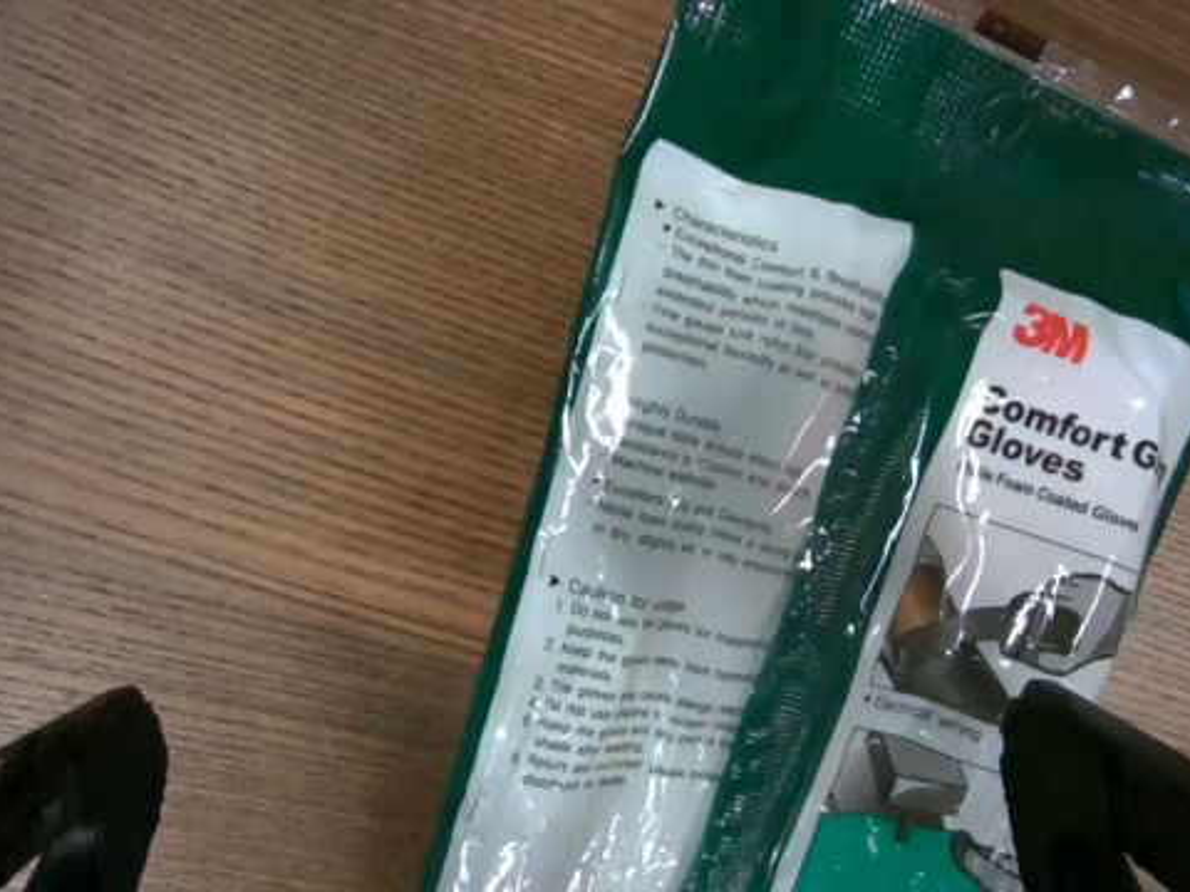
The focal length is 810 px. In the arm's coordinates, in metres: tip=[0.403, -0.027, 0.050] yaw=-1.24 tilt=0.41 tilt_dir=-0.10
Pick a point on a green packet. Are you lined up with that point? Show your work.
Green packet: at (925, 249)
Going straight down, the gripper lands at: (532, 616)
Offset right in the image ≈ 0.074 m
Offset up in the image ≈ 0.067 m
Image right, in the arm's axes = (cos(yaw), sin(yaw)) = (cos(-1.24), sin(-1.24)) = (0.325, -0.946)
Image up, in the arm's axes = (-sin(yaw), cos(yaw)) = (0.946, 0.325)
Move = offset right * image right + offset up * image up = 0.074 * (0.325, -0.946) + 0.067 * (0.946, 0.325) = (0.087, -0.048) m
Goal = tip + move = (0.403, -0.027) + (0.087, -0.048) = (0.490, -0.075) m
Distance to move = sqrt(0.087^2 + (-0.048)^2) = 0.099 m
Lined up (within 0.02 m)? 0.099 >= 0.02, so no
